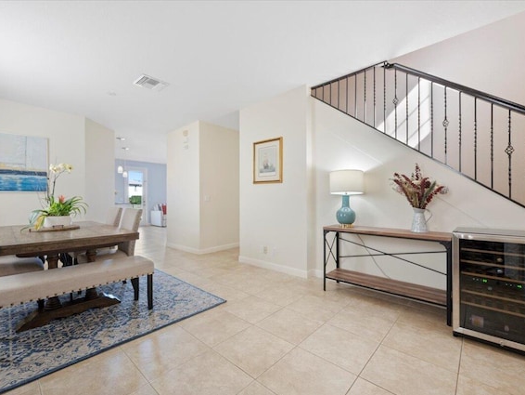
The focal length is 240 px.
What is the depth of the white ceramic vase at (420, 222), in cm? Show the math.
Endpoints: (419, 208), (419, 232)
Real span ≈ 23.8 cm
Span in the image = 232 - 208 = 24 px
Distance from the camera = focal length · real span / span in the image = 240 · 23.8 / 24 = 238.0 cm
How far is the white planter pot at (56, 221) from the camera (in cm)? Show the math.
Endpoints: (43, 222), (72, 221)
Real span ≈ 30.6 cm
Span in the image = √((72 - 43)² + (222 - 221)²) = 29 px
Distance from the camera = focal length · real span / span in the image = 240 · 30.6 / 29 = 253.2 cm
